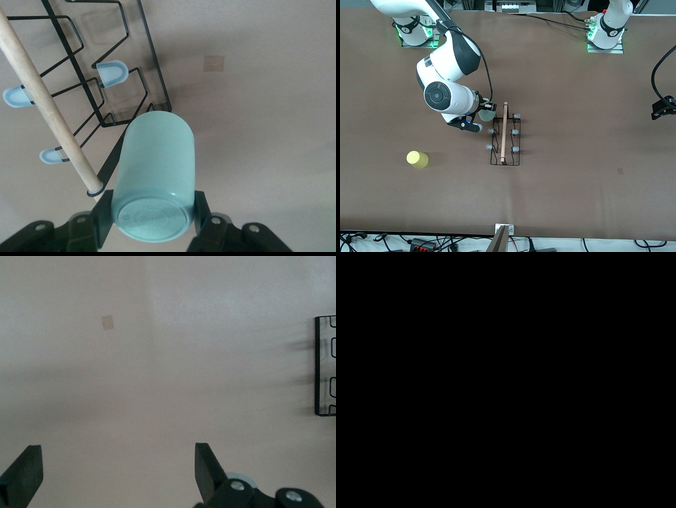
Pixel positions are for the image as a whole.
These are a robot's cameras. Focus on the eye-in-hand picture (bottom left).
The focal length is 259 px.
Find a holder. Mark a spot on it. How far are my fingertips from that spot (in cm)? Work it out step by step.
Where the fingertips would meet: pixel (119, 448), depth ≈ 16.4 cm
Holder: pixel (330, 364), depth ≈ 58.1 cm
Ahead = object depth - fingertip depth = 58.1 - 16.4 = 41.7 cm
Right of the fingertips ≈ 45.2 cm
Down from the fingertips ≈ -3.0 cm
Distance = √(ahead² + right² + down²) = √(41.7² + 45.2² + (-3.0)²) = 61.6 cm
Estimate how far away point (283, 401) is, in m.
0.584
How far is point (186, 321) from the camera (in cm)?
56.8
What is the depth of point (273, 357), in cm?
57.7
